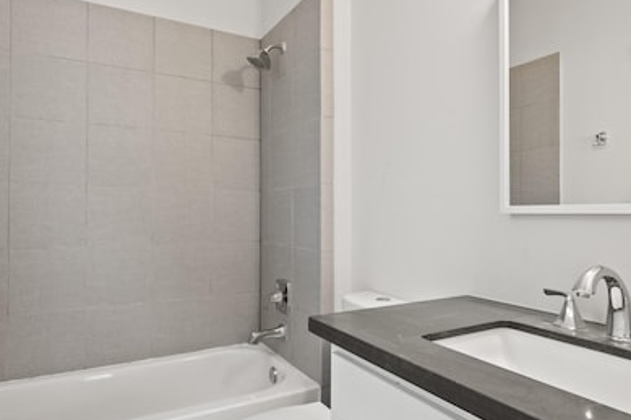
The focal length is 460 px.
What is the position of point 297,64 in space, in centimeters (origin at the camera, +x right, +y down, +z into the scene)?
(-8, -69, 218)

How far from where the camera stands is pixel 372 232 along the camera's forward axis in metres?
1.86

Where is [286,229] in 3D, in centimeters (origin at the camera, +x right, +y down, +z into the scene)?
(-14, 10, 229)

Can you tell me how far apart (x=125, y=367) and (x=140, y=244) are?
0.59m

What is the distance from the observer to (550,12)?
1144 millimetres

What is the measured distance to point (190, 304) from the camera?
2423 millimetres

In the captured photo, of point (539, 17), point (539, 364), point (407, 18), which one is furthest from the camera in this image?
point (407, 18)

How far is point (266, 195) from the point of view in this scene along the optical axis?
99.4 inches

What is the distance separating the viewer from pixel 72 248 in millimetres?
2177

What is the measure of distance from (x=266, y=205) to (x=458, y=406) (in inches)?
76.4

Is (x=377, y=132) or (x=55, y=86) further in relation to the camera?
(x=55, y=86)

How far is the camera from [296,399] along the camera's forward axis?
190 cm

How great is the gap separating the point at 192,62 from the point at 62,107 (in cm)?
66

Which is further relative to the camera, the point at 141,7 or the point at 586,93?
the point at 141,7

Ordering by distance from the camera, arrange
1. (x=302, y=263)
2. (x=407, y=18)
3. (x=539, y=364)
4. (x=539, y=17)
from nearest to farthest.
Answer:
(x=539, y=364)
(x=539, y=17)
(x=407, y=18)
(x=302, y=263)

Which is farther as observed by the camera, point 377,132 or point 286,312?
point 286,312

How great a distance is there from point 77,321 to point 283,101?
4.74 feet

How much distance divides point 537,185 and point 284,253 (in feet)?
4.56

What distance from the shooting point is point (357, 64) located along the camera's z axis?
198 centimetres

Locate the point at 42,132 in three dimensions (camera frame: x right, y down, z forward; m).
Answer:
(-1.22, -0.35, 2.13)

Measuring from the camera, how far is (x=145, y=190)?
7.63ft

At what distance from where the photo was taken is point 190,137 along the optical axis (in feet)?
8.00

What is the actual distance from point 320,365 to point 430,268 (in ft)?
2.44
